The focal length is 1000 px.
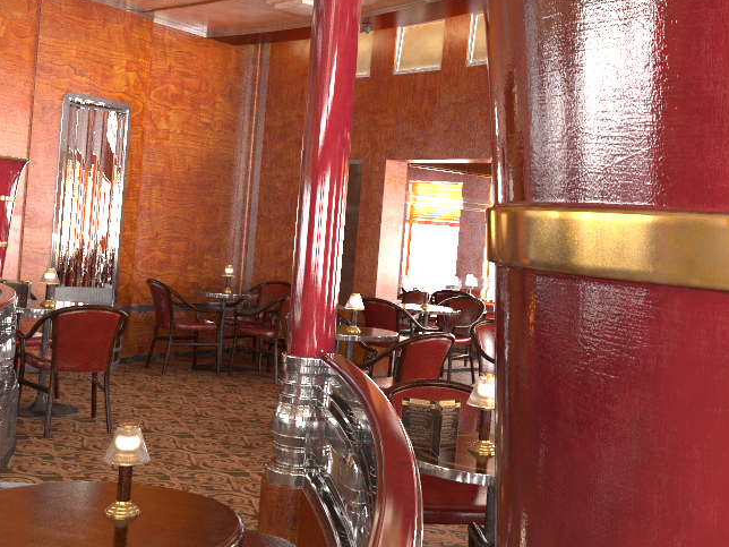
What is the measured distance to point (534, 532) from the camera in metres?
0.34

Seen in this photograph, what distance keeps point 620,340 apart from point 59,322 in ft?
20.4

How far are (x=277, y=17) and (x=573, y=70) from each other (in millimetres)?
8891

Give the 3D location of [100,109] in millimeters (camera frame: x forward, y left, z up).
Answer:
(9064, 2346, 1465)

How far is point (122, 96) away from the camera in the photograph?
9024 mm

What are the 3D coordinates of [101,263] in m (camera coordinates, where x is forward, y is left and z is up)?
(9.18, 2.35, 0.10)

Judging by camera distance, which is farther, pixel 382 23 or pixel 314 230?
pixel 382 23

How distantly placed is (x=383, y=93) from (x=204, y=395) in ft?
10.7

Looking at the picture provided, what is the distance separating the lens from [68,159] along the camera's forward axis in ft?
29.1

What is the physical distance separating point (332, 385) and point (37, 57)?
5.51 metres

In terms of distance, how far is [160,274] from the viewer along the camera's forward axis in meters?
9.75

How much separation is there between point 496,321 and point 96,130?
29.9ft

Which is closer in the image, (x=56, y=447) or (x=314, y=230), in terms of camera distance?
(x=314, y=230)

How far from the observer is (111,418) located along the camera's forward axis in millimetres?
6481

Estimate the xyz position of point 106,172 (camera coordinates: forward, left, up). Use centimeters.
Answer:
(914, 230, 91)

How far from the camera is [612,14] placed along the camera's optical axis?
0.29m

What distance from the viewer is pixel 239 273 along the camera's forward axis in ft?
35.0

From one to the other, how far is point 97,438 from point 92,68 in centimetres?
373

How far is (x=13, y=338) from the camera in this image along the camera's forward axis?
232 inches

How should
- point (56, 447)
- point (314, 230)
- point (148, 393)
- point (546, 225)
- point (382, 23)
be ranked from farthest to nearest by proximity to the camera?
point (382, 23) → point (148, 393) → point (56, 447) → point (314, 230) → point (546, 225)

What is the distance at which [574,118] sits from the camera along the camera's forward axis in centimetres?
31

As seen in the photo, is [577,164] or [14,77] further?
[14,77]

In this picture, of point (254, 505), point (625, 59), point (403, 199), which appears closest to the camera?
point (625, 59)
